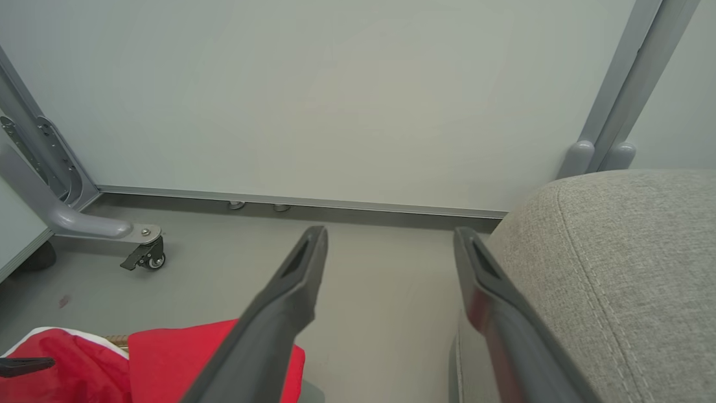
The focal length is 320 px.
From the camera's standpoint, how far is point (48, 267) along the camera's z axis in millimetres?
640

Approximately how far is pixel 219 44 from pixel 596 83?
1.799ft

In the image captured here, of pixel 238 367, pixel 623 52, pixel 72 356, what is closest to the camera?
pixel 238 367

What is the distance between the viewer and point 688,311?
14.2cm

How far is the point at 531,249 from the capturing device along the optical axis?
231 mm

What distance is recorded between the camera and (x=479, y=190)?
0.571 metres

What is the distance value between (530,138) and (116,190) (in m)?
0.835

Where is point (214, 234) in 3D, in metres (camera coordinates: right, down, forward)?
(-0.304, 0.070, 0.690)

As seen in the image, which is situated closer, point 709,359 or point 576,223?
point 709,359

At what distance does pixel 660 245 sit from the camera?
0.174 metres

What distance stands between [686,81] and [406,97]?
1.297ft

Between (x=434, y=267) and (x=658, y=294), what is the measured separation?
444 millimetres

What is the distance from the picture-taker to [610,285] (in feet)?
0.560

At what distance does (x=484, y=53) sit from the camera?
42.8 cm

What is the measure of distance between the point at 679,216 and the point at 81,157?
907 millimetres

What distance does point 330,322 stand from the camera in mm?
518

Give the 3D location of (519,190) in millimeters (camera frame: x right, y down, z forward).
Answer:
(295, -20, 556)

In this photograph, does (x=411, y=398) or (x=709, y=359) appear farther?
(x=411, y=398)

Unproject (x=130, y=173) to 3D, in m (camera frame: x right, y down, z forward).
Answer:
(-0.464, -0.056, 0.670)

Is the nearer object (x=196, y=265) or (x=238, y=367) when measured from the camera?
(x=238, y=367)

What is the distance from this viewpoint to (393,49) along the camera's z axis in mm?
444

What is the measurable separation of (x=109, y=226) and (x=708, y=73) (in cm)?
98.5

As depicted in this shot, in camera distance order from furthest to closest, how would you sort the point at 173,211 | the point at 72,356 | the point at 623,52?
the point at 173,211 → the point at 623,52 → the point at 72,356
